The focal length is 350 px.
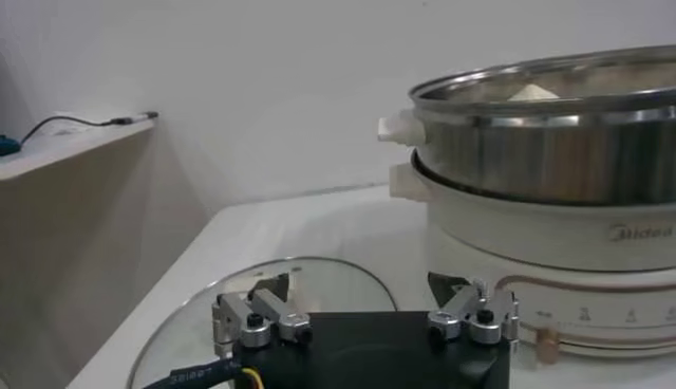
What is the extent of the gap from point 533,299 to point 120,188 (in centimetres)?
82.7

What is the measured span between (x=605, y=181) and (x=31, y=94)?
968mm

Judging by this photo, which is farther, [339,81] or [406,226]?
[339,81]

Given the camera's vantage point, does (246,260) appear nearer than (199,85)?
Yes

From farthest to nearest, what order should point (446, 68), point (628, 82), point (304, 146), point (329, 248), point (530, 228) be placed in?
point (304, 146) > point (446, 68) > point (329, 248) > point (628, 82) > point (530, 228)

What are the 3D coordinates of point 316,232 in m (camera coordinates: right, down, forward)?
(-0.042, 0.057, 0.585)

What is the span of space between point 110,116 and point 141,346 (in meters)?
0.530

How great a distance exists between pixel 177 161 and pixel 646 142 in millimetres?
759

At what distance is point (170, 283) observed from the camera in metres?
0.507

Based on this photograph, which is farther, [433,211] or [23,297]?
[23,297]

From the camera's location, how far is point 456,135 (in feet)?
0.908

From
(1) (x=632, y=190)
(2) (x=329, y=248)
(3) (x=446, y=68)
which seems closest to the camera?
(1) (x=632, y=190)

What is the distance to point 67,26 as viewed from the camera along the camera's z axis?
654 millimetres

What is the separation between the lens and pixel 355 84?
0.657 m

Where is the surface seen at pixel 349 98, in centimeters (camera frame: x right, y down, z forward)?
(1.5, -19.0, 66.9)

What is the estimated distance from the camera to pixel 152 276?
2.841 ft

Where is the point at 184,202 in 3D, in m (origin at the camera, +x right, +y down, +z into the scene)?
(-0.354, 0.010, 0.779)

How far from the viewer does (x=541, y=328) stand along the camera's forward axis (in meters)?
0.283

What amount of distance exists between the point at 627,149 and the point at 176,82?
0.714 metres

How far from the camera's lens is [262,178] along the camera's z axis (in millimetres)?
744

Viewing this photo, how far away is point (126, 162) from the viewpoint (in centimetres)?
75.1

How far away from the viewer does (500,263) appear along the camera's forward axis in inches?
11.55

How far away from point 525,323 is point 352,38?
535mm
